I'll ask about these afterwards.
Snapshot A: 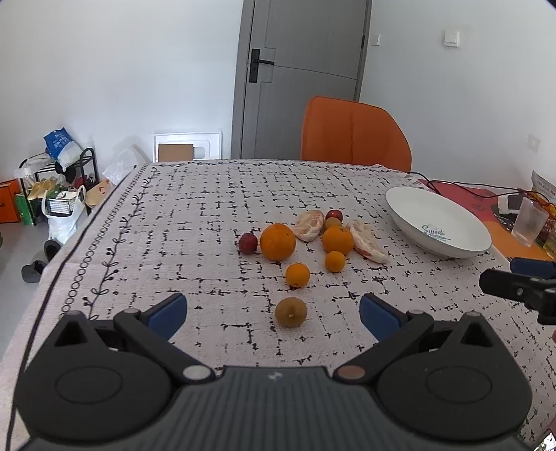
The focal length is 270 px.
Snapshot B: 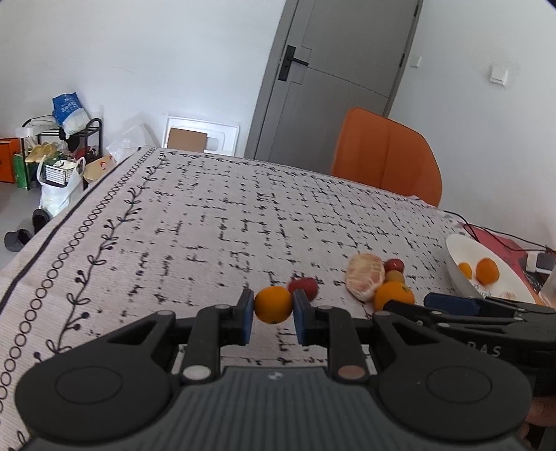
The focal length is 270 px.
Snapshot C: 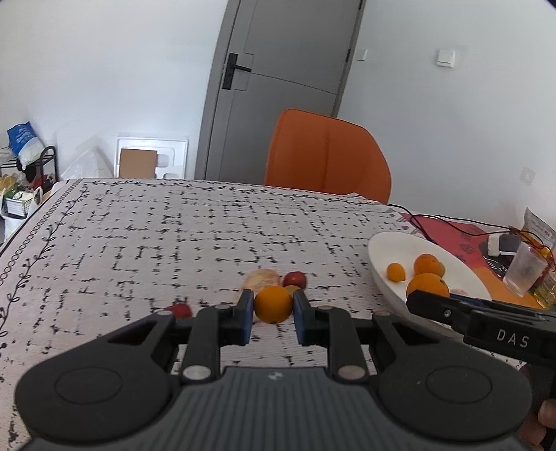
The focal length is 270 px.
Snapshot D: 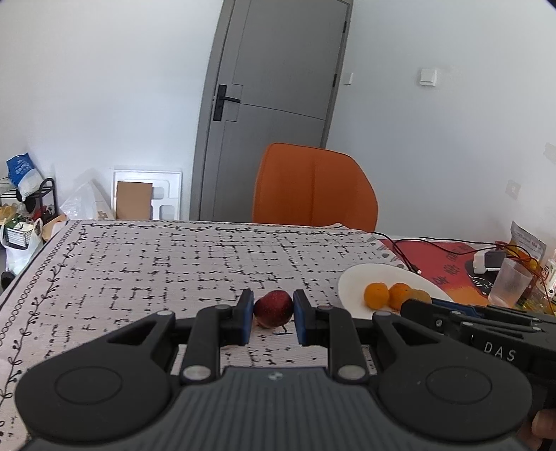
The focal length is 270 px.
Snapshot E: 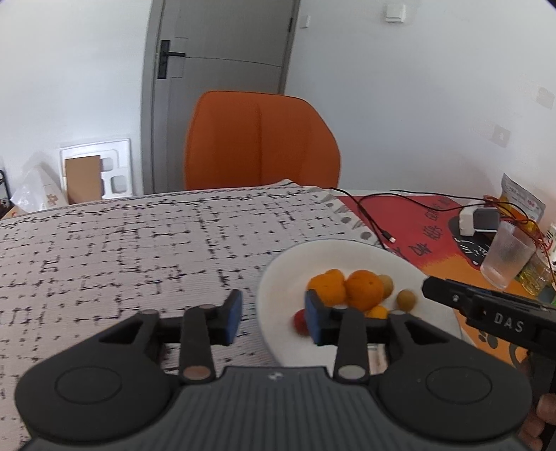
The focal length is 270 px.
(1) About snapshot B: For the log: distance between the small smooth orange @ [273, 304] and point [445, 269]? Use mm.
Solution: 318
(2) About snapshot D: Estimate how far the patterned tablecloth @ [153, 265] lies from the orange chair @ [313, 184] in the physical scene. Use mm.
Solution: 640
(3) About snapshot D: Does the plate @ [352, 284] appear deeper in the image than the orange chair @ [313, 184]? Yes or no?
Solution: no
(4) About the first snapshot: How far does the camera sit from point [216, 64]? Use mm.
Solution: 1425
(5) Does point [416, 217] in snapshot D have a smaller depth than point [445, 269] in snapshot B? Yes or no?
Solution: no
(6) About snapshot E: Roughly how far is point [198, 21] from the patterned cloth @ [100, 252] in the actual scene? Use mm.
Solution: 1480
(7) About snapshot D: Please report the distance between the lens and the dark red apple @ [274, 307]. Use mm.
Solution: 127
